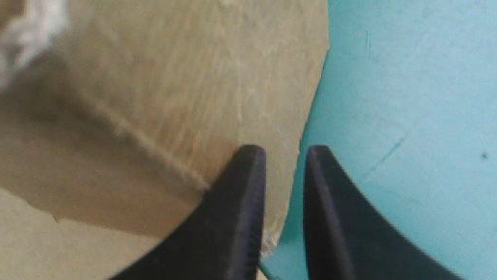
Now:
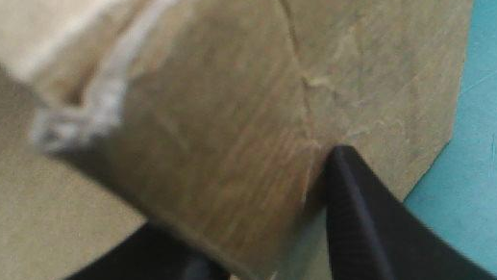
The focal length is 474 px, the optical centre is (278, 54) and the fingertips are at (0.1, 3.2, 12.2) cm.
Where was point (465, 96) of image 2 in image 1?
[343, 3]
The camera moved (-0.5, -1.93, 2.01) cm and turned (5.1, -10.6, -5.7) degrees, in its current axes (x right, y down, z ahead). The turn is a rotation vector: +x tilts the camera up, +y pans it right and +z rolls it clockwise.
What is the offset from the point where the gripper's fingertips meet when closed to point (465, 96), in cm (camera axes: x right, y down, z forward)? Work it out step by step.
Same point in image 1: (343, 3)
Lens distortion: small
Corrected for the turn = (343, 3) rotated by (-5.1, 10.6, 5.7) degrees = (438, 56)
Disparity in y = 56 - 96 = -40 px
Pixels from centre = 56 - 54 = 2 px
Depth = (focal length · move down - pixels from centre · move ahead) / disparity = (474 · (-1.93) - 2 · 2.01) / (-40) = (-914.82 - 4.02) / (-40) = -918.84 / (-40) = 23.0 cm
Right of the camera = (x - centre x) · depth / focal length = (465 - 278) · 23.0 / 474 = 9.1 cm
Down from the camera = (y - centre y) · depth / focal length = (96 - 54) · 23.0 / 474 = 2.0 cm
Offset = (right, down, depth) - fingertips = (9.1, 2.0, 23.0) - (0.1, 3.2, 12.2) = (9.0, -1.2, 10.8) cm
Is that point where the fingertips would close? no
